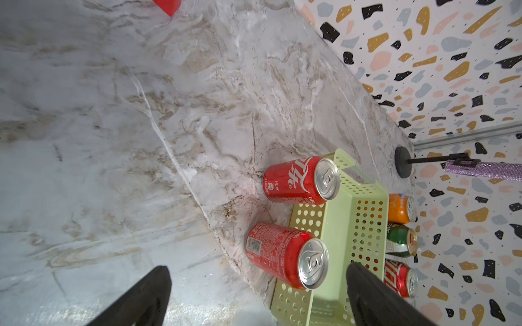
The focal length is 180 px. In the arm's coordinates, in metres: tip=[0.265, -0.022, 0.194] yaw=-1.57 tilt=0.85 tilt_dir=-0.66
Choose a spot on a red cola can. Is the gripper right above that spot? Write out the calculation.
Red cola can: pixel (285, 250)
Spot straight below the gripper: (179, 231)
Offset right in the image ≈ 0.107 m
Offset up in the image ≈ -0.021 m
Image right, in the arm's axes = (cos(yaw), sin(yaw)) = (cos(-1.57), sin(-1.57)) = (0.001, -1.000)
Image up, in the arm's axes = (-sin(yaw), cos(yaw)) = (1.000, 0.001)
Move = offset right × image right + offset up × image up = 0.107 × (0.001, -1.000) + (-0.021) × (1.000, 0.001) = (-0.021, -0.107) m
Goal = tip + move = (0.265, -0.022) + (-0.021, -0.107) = (0.244, -0.129) m
Length of the move = √((-0.021)² + (-0.107)²) = 0.109 m
Lined up (within 0.02 m)? 0.109 ≥ 0.02, so no
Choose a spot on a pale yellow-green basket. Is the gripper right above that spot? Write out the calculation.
Pale yellow-green basket: pixel (348, 222)
Spot straight below the gripper: (179, 231)
Offset right in the image ≈ 0.378 m
Offset up in the image ≈ -0.010 m (measured parallel to the ground, though from here the point appears above the landing spot)
Image right, in the arm's axes = (cos(yaw), sin(yaw)) = (cos(-1.57), sin(-1.57)) = (0.001, -1.000)
Image up, in the arm's axes = (-sin(yaw), cos(yaw)) = (1.000, 0.001)
Move = offset right × image right + offset up × image up = 0.378 × (0.001, -1.000) + (-0.010) × (1.000, 0.001) = (-0.010, -0.378) m
Goal = tip + move = (0.265, -0.022) + (-0.010, -0.378) = (0.255, -0.400) m
Length of the move = √((-0.010)² + (-0.378)²) = 0.378 m
Lined up (within 0.02 m)? 0.378 ≥ 0.02, so no
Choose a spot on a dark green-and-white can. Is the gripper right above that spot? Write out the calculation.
Dark green-and-white can: pixel (401, 235)
Spot straight below the gripper: (179, 231)
Offset right in the image ≈ 0.411 m
Offset up in the image ≈ -0.031 m
Image right, in the arm's axes = (cos(yaw), sin(yaw)) = (cos(-1.57), sin(-1.57)) = (0.001, -1.000)
Image up, in the arm's axes = (-sin(yaw), cos(yaw)) = (1.000, 0.001)
Move = offset right × image right + offset up × image up = 0.411 × (0.001, -1.000) + (-0.031) × (1.000, 0.001) = (-0.031, -0.411) m
Goal = tip + move = (0.265, -0.022) + (-0.031, -0.411) = (0.234, -0.433) m
Length of the move = √((-0.031)² + (-0.411)²) = 0.412 m
Lined up (within 0.02 m)? 0.412 ≥ 0.02, so no
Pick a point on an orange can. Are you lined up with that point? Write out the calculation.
Orange can: pixel (401, 208)
Spot straight below the gripper: (179, 231)
Offset right in the image ≈ 0.420 m
Offset up in the image ≈ 0.021 m
Image right, in the arm's axes = (cos(yaw), sin(yaw)) = (cos(-1.57), sin(-1.57)) = (0.001, -1.000)
Image up, in the arm's axes = (-sin(yaw), cos(yaw)) = (1.000, 0.001)
Move = offset right × image right + offset up × image up = 0.420 × (0.001, -1.000) + 0.021 × (1.000, 0.001) = (0.021, -0.420) m
Goal = tip + move = (0.265, -0.022) + (0.021, -0.420) = (0.286, -0.442) m
Length of the move = √(0.021² + (-0.420)²) = 0.421 m
Lined up (within 0.02 m)? 0.421 ≥ 0.02, so no
